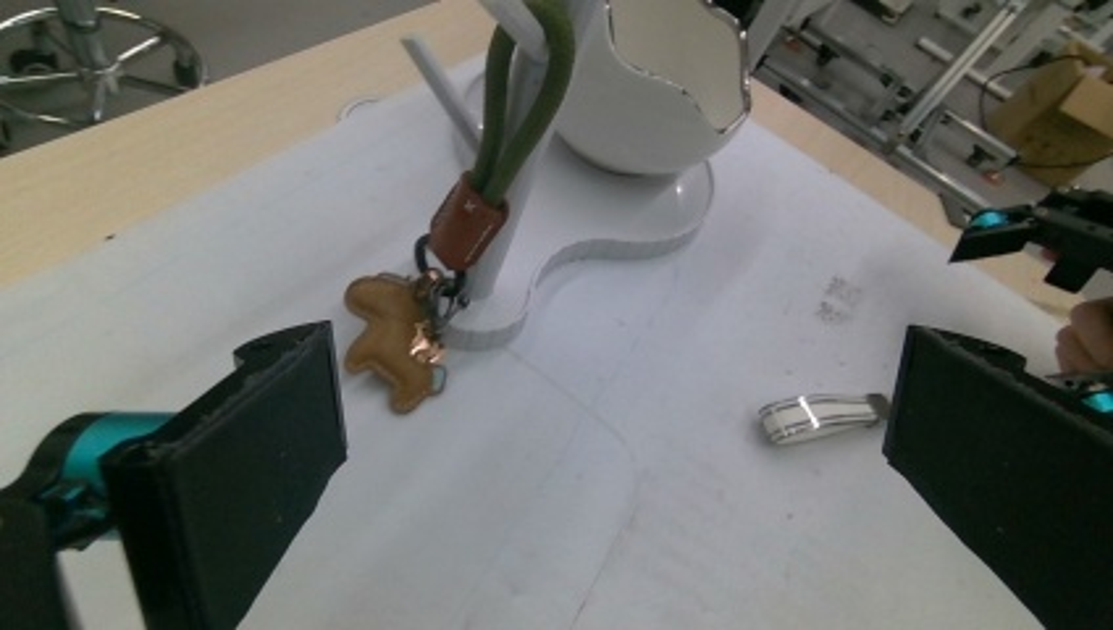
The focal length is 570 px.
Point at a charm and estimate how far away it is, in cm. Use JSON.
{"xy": [395, 347], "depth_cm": 23.0}
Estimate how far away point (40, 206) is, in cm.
25.5
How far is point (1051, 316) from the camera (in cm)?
43.7
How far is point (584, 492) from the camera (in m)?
0.236
